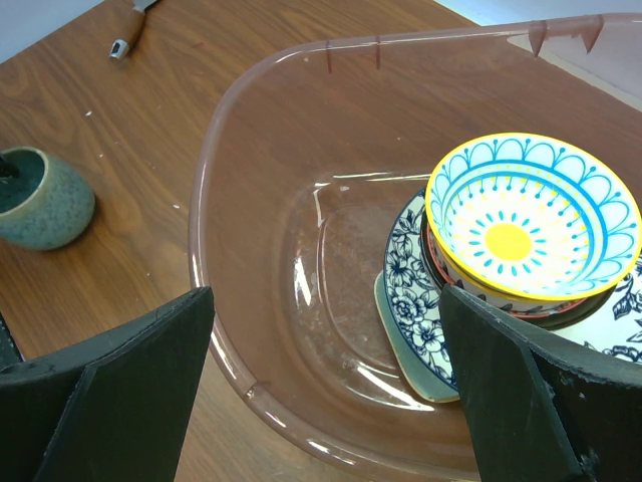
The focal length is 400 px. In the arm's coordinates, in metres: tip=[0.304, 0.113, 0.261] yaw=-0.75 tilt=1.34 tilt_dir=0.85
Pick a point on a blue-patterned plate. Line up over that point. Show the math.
Blue-patterned plate: pixel (612, 330)
Going straight down, the gripper lands at: (357, 383)
Offset right in the image: about 0.195 m
Offset up in the image: about 0.025 m
Image right, in the arm's axes = (cos(yaw), sin(yaw)) = (cos(-0.75), sin(-0.75)) = (0.732, -0.682)
Image up, in the arm's axes = (-sin(yaw), cos(yaw)) = (0.682, 0.732)
Move = offset right * image right + offset up * image up = 0.195 * (0.732, -0.682) + 0.025 * (0.682, 0.732) = (0.160, -0.115) m
Target = tip + move = (0.304, 0.113) + (0.160, -0.115) = (0.464, -0.002) m
Distance to move = sqrt(0.160^2 + (-0.115)^2) = 0.197 m
Already lined up (within 0.02 m)? 0.197 >= 0.02, so no
